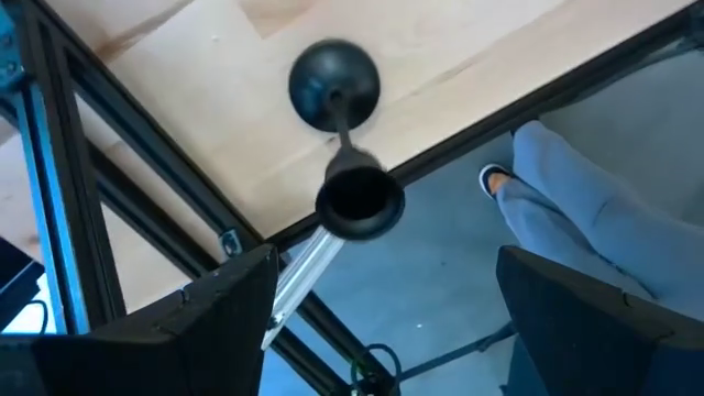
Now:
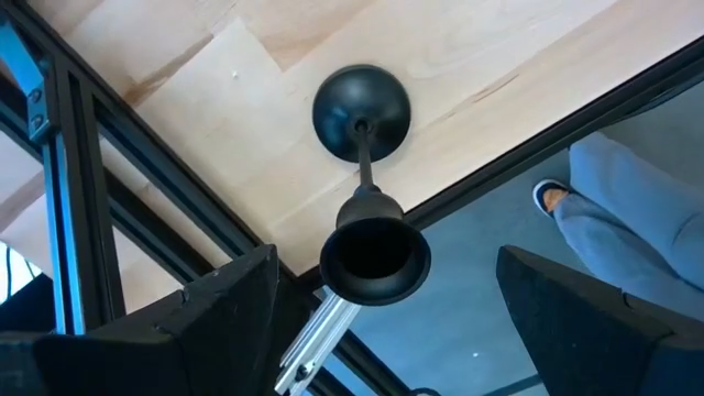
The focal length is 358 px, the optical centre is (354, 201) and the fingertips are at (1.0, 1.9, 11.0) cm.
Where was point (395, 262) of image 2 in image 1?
[375, 206]
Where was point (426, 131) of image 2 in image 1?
[392, 107]
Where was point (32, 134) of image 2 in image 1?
[4, 82]
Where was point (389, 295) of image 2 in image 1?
[369, 232]
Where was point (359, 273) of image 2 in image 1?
[345, 215]
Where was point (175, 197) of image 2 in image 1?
[149, 157]
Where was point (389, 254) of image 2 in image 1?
[369, 200]
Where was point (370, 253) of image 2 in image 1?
[355, 198]
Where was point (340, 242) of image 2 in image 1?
[330, 190]
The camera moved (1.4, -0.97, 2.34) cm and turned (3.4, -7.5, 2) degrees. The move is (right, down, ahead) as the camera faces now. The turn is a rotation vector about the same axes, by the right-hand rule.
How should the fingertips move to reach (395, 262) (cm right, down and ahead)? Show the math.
In image 1: (375, 206)
Lens distortion: small
Without the rotation = (375, 206) rotated by (-3.4, 7.5, -2) degrees = (423, 226)
Parallax in y = 226 - 262 = -36 px
Pixels from centre = 226 - 201 = 25 px
Depth = (focal length * move down - pixels from centre * move ahead) / parallax = (358 * (-0.97) - 25 * 2.34) / (-36) = (-347.26 - 58.5) / (-36) = -405.76 / (-36) = 11.3 cm
Right of the camera = (x - centre x) * depth / focal length = (395 - 354) * 11.3 / 358 = 1.3 cm
Down from the camera = (y - centre y) * depth / focal length = (262 - 201) * 11.3 / 358 = 1.9 cm
From the fingertips = (right, down, depth) - fingertips = (1.3, 1.9, 11.3) - (1.0, 1.9, 11.0) = (0.3, 0.0, 0.3) cm
Is that point where the fingertips would close? yes
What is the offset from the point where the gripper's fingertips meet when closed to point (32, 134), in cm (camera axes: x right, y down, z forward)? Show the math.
In image 1: (4, 82)
Lens distortion: small
Without the rotation = (4, 82) rotated by (-3.4, 7.5, -2) degrees = (87, 126)
Parallax in x = 87 - 32 = 55 px
Pixels from centre = 87 - 354 = -267 px
Depth = (focal length * move right - pixels from centre * move ahead) / parallax = (358 * 1.4 - (-267) * 2.34) / 55 = (501.2 - (-624.78)) / 55 = 1125.98 / 55 = 20.5 cm
Right of the camera: about -18.7 cm
Down from the camera: about -3.9 cm
From the fingertips = (right, down, depth) - fingertips = (-18.7, -3.9, 20.5) - (1.0, 1.9, 11.0) = (-19.7, -5.8, 9.5) cm
Is that point where the fingertips would close? no
